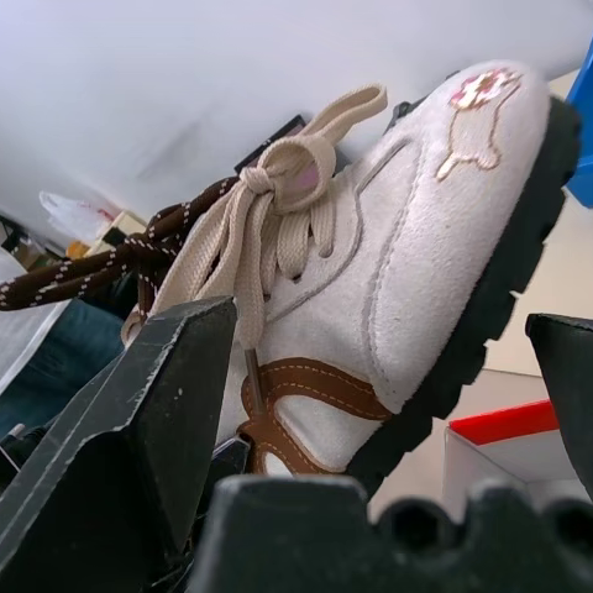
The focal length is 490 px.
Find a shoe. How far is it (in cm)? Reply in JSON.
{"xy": [372, 277], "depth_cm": 11.2}
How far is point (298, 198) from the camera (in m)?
0.13
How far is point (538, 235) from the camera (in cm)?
10.4
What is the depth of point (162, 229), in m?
0.14
